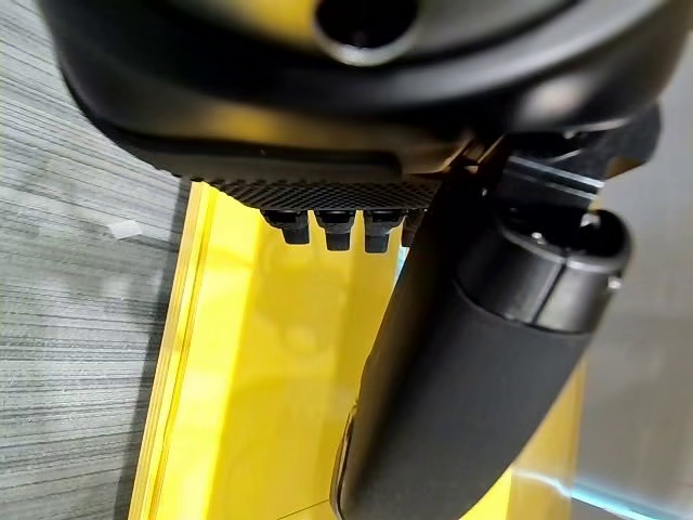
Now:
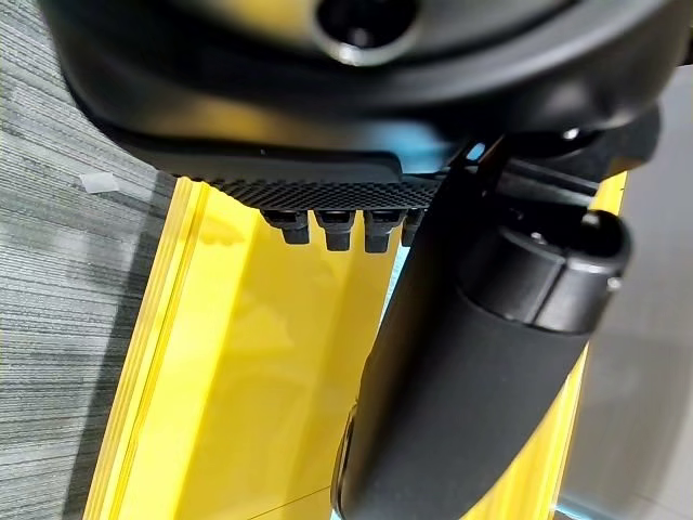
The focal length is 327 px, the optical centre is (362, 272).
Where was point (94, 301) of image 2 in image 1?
[129, 331]
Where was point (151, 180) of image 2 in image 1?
[168, 221]
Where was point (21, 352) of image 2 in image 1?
[71, 379]
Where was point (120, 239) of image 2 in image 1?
[147, 275]
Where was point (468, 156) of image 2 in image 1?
on the gripper
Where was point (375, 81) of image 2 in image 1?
on the gripper
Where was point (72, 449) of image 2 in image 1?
[119, 463]
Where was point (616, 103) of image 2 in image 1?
on the gripper
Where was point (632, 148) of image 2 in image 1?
on the gripper
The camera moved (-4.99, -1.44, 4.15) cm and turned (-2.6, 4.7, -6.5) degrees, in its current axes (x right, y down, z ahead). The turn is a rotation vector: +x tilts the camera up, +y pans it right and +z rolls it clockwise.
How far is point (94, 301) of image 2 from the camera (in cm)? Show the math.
In image 1: (129, 331)
Lens distortion: small
Without the rotation = (129, 331) rotated by (2.6, -4.7, 6.5) degrees = (83, 289)
Parallax in y = 289 - 301 = -12 px
Pixels from centre = 289 - 272 = 17 px
Depth = (focal length * move down - pixels from centre * move ahead) / parallax = (327 * (-1.44) - 17 * 4.15) / (-12) = (-470.88 - 70.55) / (-12) = -541.43 / (-12) = 45.1 cm
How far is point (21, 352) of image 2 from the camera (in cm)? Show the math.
In image 1: (71, 379)
Lens distortion: small
Without the rotation = (71, 379) rotated by (2.6, -4.7, 6.5) degrees = (13, 334)
Parallax in y = 334 - 352 = -18 px
Pixels from centre = 334 - 272 = 62 px
Depth = (focal length * move down - pixels from centre * move ahead) / parallax = (327 * (-1.44) - 62 * 4.15) / (-18) = (-470.88 - 257.3) / (-18) = -728.18 / (-18) = 40.5 cm
